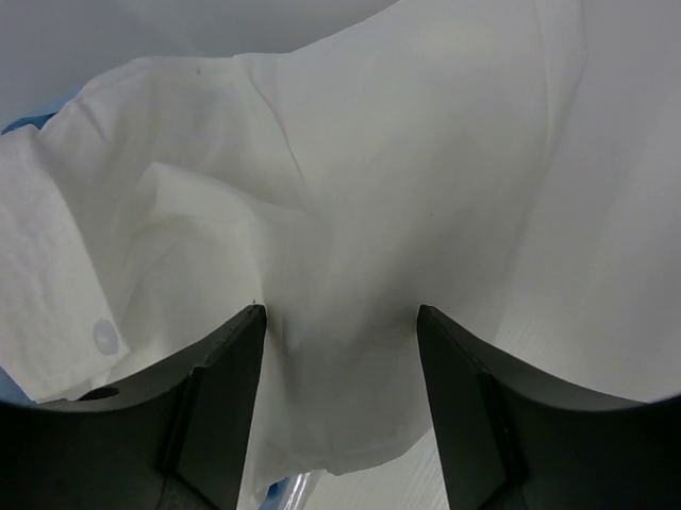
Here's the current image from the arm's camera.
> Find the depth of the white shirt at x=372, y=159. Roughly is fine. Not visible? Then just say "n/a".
17 cm
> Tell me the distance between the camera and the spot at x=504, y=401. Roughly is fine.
7 cm
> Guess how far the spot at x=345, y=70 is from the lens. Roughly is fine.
18 cm
